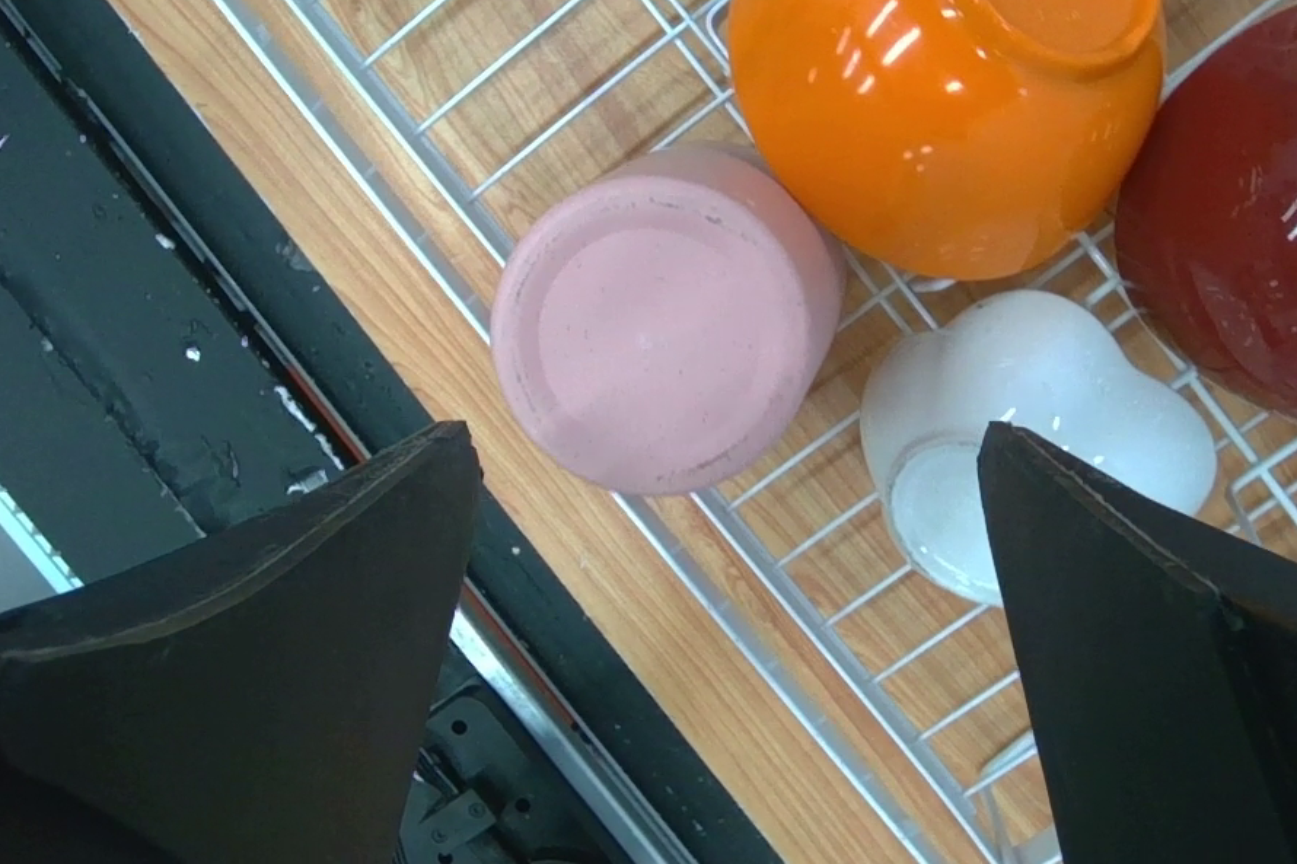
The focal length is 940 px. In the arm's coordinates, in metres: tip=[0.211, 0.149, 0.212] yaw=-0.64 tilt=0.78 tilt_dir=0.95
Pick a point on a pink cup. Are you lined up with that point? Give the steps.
Pink cup: pixel (675, 276)
Where the gripper would land if lowered straight down: (731, 415)
Offset right in the image ≈ -0.011 m
Offset up in the image ≈ 0.026 m
Image right, in the arm's axes = (cos(yaw), sin(yaw)) = (cos(-0.64), sin(-0.64)) = (0.802, -0.597)
Image up, in the arm's axes = (-sin(yaw), cos(yaw)) = (0.597, 0.802)
Move = offset right × image right + offset up × image up = -0.011 × (0.802, -0.597) + 0.026 × (0.597, 0.802) = (0.007, 0.027) m
Goal = tip + move = (0.211, 0.149) + (0.007, 0.027) = (0.218, 0.176) m
Distance to move = √(0.007² + 0.027²) = 0.028 m
Lined up (within 0.02 m)? 0.028 ≥ 0.02, so no
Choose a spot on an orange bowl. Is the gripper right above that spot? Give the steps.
Orange bowl: pixel (947, 28)
Where the gripper would land if lowered straight down: (731, 415)
Offset right in the image ≈ 0.046 m
Offset up in the image ≈ 0.078 m
Image right, in the arm's axes = (cos(yaw), sin(yaw)) = (cos(-0.64), sin(-0.64)) = (0.802, -0.597)
Image up, in the arm's axes = (-sin(yaw), cos(yaw)) = (0.597, 0.802)
Move = offset right × image right + offset up × image up = 0.046 × (0.802, -0.597) + 0.078 × (0.597, 0.802) = (0.083, 0.035) m
Goal = tip + move = (0.211, 0.149) + (0.083, 0.035) = (0.294, 0.184) m
Distance to move = √(0.083² + 0.035²) = 0.090 m
Lined up (within 0.02 m)? 0.090 ≥ 0.02, so no
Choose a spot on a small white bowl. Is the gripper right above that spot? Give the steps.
Small white bowl: pixel (1025, 366)
Where the gripper would land if lowered straight down: (731, 415)
Offset right in the image ≈ 0.074 m
Offset up in the image ≈ 0.000 m
Image right, in the arm's axes = (cos(yaw), sin(yaw)) = (cos(-0.64), sin(-0.64)) = (0.802, -0.597)
Image up, in the arm's axes = (-sin(yaw), cos(yaw)) = (0.597, 0.802)
Move = offset right × image right + offset up × image up = 0.074 × (0.802, -0.597) + 0.000 × (0.597, 0.802) = (0.059, -0.044) m
Goal = tip + move = (0.211, 0.149) + (0.059, -0.044) = (0.270, 0.105) m
Distance to move = √(0.059² + (-0.044)²) = 0.074 m
Lined up (within 0.02 m)? 0.074 ≥ 0.02, so no
